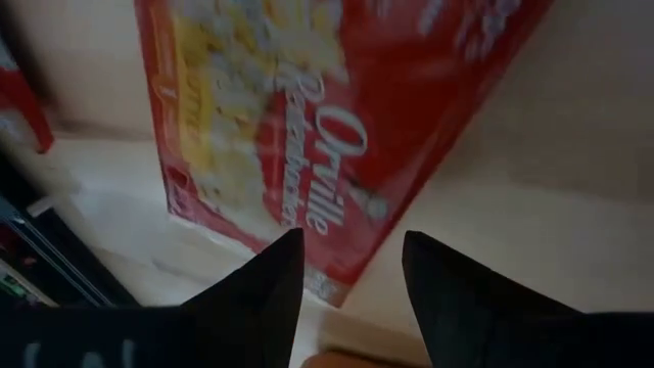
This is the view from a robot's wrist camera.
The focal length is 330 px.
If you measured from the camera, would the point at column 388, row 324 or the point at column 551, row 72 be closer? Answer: The point at column 551, row 72
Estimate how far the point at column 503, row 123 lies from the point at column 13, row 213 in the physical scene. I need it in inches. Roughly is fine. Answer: 15 in
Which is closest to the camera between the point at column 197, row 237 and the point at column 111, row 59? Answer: The point at column 111, row 59
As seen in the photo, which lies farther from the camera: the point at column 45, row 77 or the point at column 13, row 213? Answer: The point at column 13, row 213
